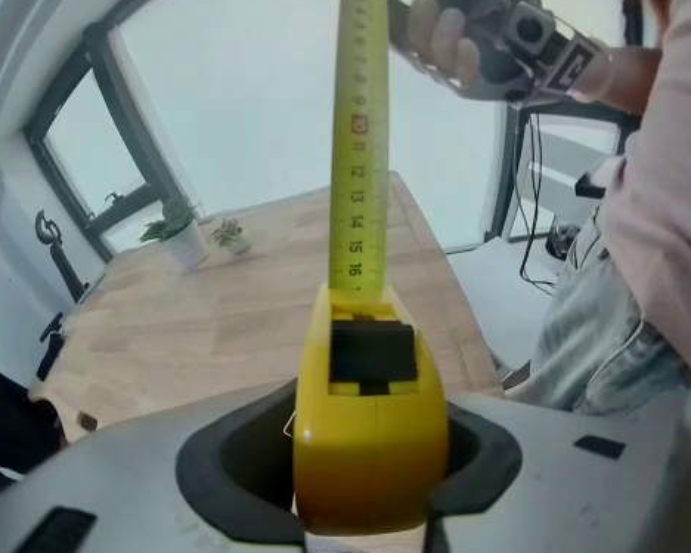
Q1. How far into the scene is point column 467, row 120, counting from the camera (centimeters)?
A1. 79.7

Q2. At what distance from the camera does the tape at column 358, row 121 appear (centimeters)?
A2. 10.2

Q3. Quick sanity check: the yellow case at column 369, row 408 more than 4 cm out from the camera? (Y/N)
A3. Y.

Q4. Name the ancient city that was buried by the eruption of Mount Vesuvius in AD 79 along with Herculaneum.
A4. Pompeii was buried along with Herculaneum in AD 79.

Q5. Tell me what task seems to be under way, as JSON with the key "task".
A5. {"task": "pulling out the blade of a tape measure"}

Q6. Tell me: point column 174, row 374 or point column 510, row 280, which is nearer the camera?
A6. point column 174, row 374

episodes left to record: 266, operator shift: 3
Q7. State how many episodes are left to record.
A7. 266 episodes

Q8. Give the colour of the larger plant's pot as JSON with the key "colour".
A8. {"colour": "white"}

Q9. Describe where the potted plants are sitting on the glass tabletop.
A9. The tabletop is wooden rather than glass, and the potted plants sit near its far edge by the window.

